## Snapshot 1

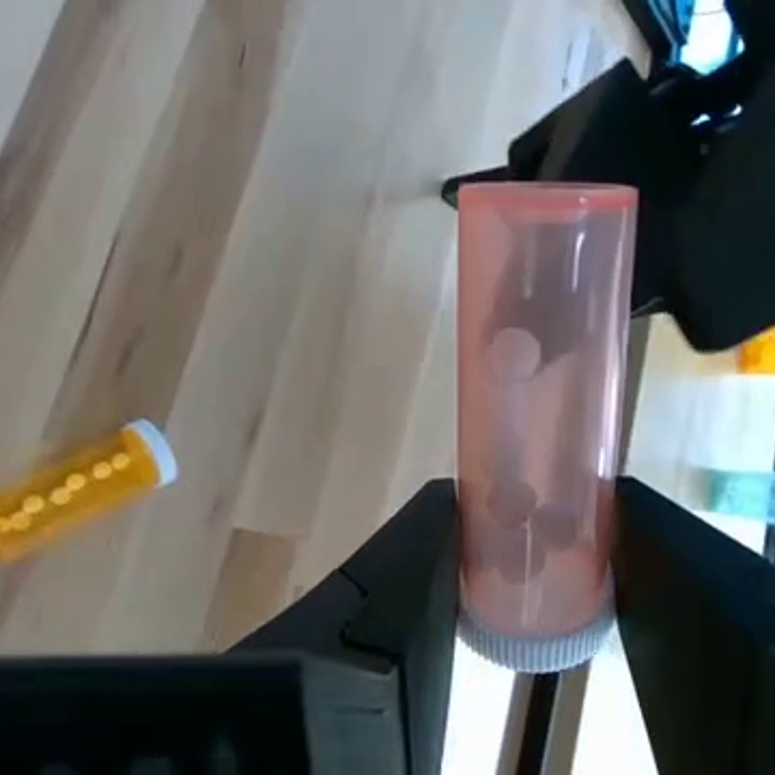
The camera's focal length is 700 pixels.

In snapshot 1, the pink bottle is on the right.
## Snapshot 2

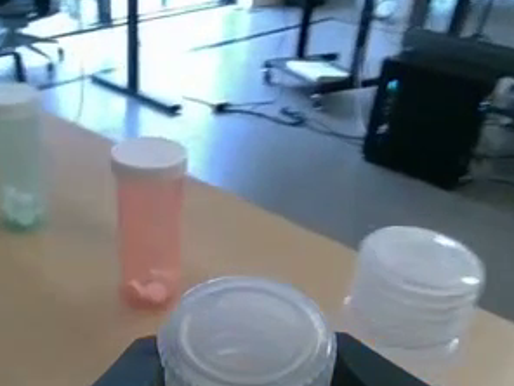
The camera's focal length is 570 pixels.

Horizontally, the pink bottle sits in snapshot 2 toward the left.
